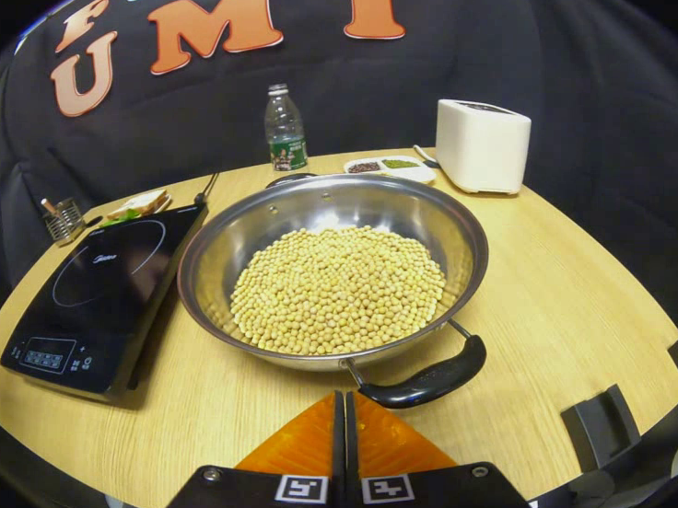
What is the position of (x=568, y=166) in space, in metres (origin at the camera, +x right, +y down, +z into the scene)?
(0.696, -0.317, 0.650)

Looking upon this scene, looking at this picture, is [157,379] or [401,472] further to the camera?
[157,379]

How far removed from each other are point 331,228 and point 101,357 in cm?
28.2

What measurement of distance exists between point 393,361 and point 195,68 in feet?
2.769

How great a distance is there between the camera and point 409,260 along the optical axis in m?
0.278

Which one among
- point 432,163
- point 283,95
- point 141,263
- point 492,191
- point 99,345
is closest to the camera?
point 99,345

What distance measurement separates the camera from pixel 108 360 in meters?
0.162

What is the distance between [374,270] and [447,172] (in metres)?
0.348

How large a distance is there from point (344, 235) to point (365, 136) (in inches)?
22.23

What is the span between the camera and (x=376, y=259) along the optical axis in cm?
28.8

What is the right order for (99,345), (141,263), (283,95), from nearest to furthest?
(99,345) → (141,263) → (283,95)

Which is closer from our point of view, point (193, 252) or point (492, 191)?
point (193, 252)

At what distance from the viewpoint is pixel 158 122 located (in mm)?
629

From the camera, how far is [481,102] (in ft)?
2.257

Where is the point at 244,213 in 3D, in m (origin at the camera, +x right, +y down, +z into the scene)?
(-0.101, -0.050, 0.302)

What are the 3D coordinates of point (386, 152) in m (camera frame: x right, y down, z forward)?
(0.123, -0.302, 0.717)

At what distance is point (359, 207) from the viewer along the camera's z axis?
13.20 inches

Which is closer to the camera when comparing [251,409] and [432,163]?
[251,409]

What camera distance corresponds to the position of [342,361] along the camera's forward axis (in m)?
0.147

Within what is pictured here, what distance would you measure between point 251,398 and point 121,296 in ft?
0.570

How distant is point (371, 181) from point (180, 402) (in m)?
0.314

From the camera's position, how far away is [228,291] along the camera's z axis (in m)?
0.260

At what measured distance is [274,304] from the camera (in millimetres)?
251
